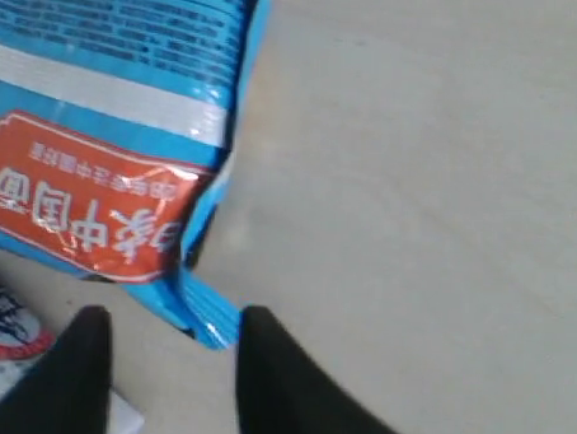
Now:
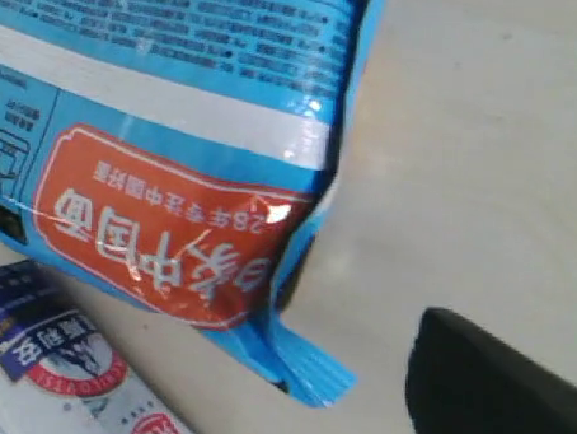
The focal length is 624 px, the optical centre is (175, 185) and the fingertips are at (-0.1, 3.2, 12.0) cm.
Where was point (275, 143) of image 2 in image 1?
[183, 123]
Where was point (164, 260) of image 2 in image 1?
[93, 224]
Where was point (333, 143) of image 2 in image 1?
[229, 125]
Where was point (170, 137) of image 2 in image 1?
[97, 119]
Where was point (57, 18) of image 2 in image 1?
out of view
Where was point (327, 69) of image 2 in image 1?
[223, 64]
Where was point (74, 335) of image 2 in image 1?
[4, 309]
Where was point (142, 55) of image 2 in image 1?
[72, 50]
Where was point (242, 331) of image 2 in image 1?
[158, 285]
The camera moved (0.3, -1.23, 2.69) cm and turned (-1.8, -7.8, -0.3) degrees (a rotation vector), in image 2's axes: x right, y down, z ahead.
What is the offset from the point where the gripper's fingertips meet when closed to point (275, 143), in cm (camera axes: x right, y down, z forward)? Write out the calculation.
Same point in image 1: (183, 123)
Lens distortion: small
Corrected for the turn = (183, 123) rotated by (1.8, 7.8, 0.3) degrees = (269, 103)
Shift in y = 103 - 143 = -40 px
Pixels from centre = 103 - 185 = -82 px
Depth = (focal length * move down - pixels from centre * move ahead) / shift = (624 * (-1.23) - (-82) * 2.69) / (-40) = (-767.52 - (-220.58)) / (-40) = -546.94 / (-40) = 13.7 cm
Right of the camera = (x - centre x) * depth / focal length = (275 - 175) * 13.7 / 624 = 2.2 cm
Down from the camera = (y - centre y) * depth / focal length = (143 - 185) * 13.7 / 624 = -0.9 cm
Offset = (right, down, depth) - fingertips = (2.2, -0.9, 13.7) - (-0.1, 3.2, 12.0) = (2.3, -4.1, 1.7) cm
Between the fingers? no
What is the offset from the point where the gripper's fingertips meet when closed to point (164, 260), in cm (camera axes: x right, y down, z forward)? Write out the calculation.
Same point in image 1: (93, 224)
Lens distortion: small
Corrected for the turn = (93, 224) rotated by (1.8, 7.8, 0.3) degrees = (178, 204)
Shift in y = 204 - 260 = -56 px
Pixels from centre = 204 - 185 = 19 px
Depth = (focal length * move down - pixels from centre * move ahead) / shift = (624 * (-1.23) - 19 * 2.69) / (-56) = (-767.52 - 51.11) / (-56) = -818.63 / (-56) = 14.6 cm
Right of the camera = (x - centre x) * depth / focal length = (164 - 175) * 14.6 / 624 = -0.3 cm
Down from the camera = (y - centre y) * depth / focal length = (260 - 185) * 14.6 / 624 = 1.8 cm
Offset = (right, down, depth) - fingertips = (-0.3, 1.8, 14.6) - (-0.1, 3.2, 12.0) = (-0.2, -1.4, 2.6) cm
Between the fingers? no
